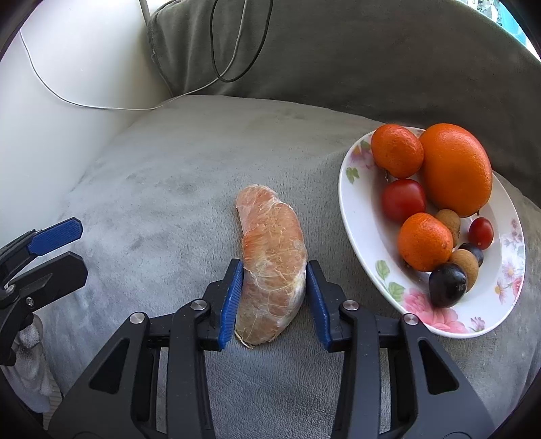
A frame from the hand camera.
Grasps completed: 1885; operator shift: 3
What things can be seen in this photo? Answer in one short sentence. A peeled citrus segment, a flowered plate of small fruits, a black gripper with blue tips, and some cables on a grey surface are in view.
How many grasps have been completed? 1885 grasps
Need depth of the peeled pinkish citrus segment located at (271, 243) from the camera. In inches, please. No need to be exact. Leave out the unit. 5
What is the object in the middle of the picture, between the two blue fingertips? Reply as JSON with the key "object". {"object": "peeled pinkish citrus segment"}
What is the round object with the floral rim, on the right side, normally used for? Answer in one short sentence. It is normally used for holding or serving food.
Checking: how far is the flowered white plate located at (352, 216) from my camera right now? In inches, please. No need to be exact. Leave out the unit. 4
